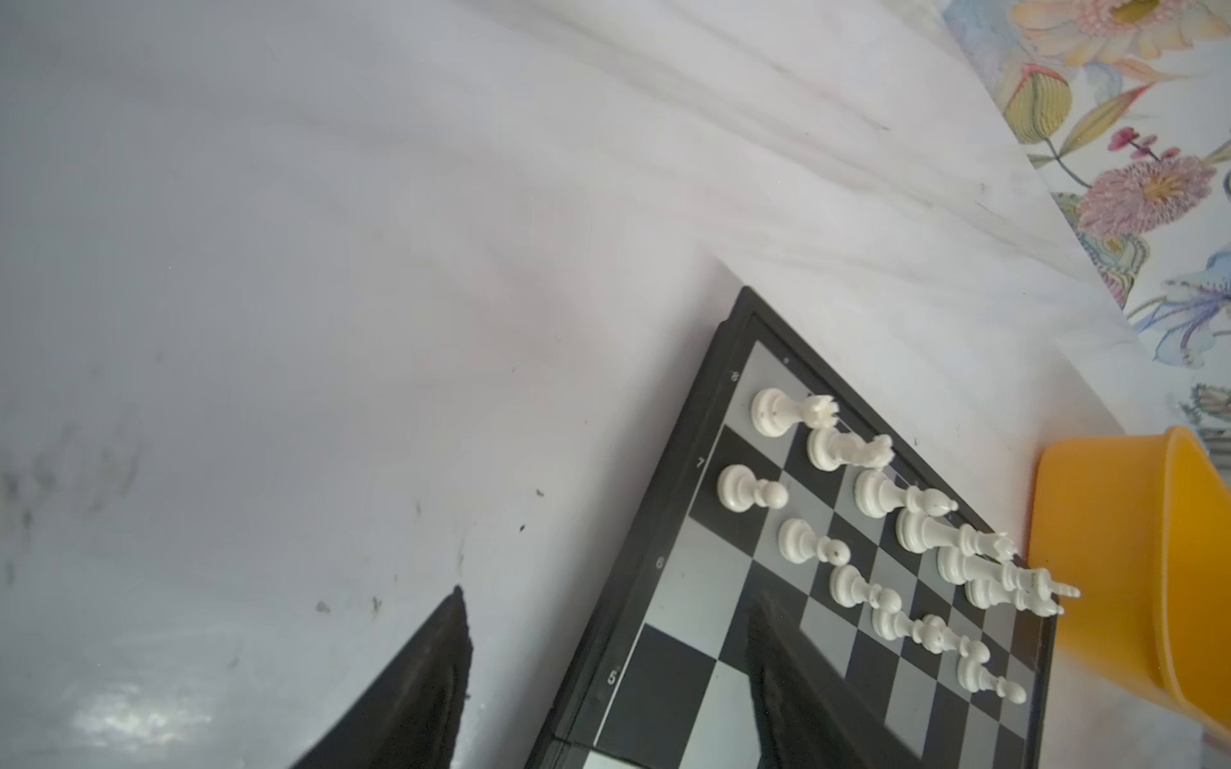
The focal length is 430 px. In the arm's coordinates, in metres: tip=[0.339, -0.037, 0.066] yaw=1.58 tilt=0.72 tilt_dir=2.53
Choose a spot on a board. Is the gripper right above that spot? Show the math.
Board: pixel (651, 706)
Where the gripper would land: (525, 549)
Offset right in the picture ~ 0.037 m
Offset up in the picture ~ -0.046 m
Picture right, in the arm's axes = (cos(yaw), sin(yaw)) = (cos(1.58), sin(1.58)) = (-0.009, 1.000)
Picture up, in the arm's axes = (-sin(yaw), cos(yaw)) = (-1.000, -0.009)
Move = offset right * picture right + offset up * picture up = 0.037 * (-0.009, 1.000) + (-0.046) * (-1.000, -0.009) = (0.046, 0.037) m
Target = tip + move = (0.339, -0.037) + (0.046, 0.037) = (0.385, 0.000) m
Length of the move = sqrt(0.046**2 + 0.037**2) = 0.059 m
Lined up (within 0.02 m)? 0.059 >= 0.02, so no
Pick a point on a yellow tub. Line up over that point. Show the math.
Yellow tub: pixel (1117, 543)
Where the gripper would land: (525, 549)
Offset right in the picture ~ 0.364 m
Offset up in the picture ~ -0.033 m
Picture right, in the arm's axes = (cos(yaw), sin(yaw)) = (cos(1.58), sin(1.58)) = (-0.009, 1.000)
Picture up, in the arm's axes = (-sin(yaw), cos(yaw)) = (-1.000, -0.009)
Move = offset right * picture right + offset up * picture up = 0.364 * (-0.009, 1.000) + (-0.033) * (-1.000, -0.009) = (0.030, 0.364) m
Target = tip + move = (0.339, -0.037) + (0.030, 0.364) = (0.369, 0.327) m
Length of the move = sqrt(0.030**2 + 0.364**2) = 0.365 m
Lined up to begin with (within 0.02 m)? 0.365 >= 0.02, so no
